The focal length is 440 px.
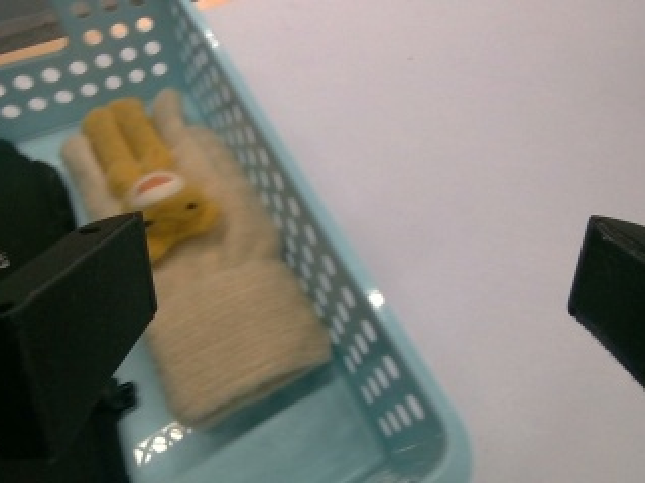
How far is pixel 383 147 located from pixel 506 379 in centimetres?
16.2

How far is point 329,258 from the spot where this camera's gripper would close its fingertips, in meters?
0.060

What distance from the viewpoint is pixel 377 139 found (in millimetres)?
297

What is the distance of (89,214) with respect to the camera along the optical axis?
0.737 feet

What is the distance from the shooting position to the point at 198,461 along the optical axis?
193mm

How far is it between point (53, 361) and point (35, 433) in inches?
0.40

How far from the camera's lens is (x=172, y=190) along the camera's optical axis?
188 mm

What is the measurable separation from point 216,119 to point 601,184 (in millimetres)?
256

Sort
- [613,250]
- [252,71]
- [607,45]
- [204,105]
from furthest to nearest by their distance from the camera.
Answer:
[607,45] → [252,71] → [204,105] → [613,250]

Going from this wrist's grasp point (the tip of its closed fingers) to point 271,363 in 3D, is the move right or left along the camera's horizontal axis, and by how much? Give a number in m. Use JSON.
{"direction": "left", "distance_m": 0.034}

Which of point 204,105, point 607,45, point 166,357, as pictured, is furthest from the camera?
point 607,45

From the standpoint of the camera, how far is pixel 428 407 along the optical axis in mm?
138

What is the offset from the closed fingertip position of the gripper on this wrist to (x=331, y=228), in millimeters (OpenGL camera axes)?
(-10, 7, -54)

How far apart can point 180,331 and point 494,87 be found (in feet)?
0.949

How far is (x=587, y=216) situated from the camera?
276 mm

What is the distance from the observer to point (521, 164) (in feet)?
0.969

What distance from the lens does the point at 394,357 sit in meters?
0.149

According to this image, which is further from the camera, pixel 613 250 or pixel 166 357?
pixel 166 357

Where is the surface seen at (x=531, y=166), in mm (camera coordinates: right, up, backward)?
(143, 52, -295)

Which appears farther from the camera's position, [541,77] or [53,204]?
[541,77]

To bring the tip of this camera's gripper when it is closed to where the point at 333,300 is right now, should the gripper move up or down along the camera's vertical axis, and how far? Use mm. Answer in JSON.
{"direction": "down", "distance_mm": 23}

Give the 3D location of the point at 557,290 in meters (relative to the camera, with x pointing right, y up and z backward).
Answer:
(0.136, -0.029, -0.249)

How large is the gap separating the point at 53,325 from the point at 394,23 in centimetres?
37.1

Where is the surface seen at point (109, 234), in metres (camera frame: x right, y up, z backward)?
(-0.038, 0.001, -0.080)

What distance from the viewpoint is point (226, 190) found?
214 millimetres

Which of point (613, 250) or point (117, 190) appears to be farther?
point (117, 190)

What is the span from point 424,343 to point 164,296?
0.131 m
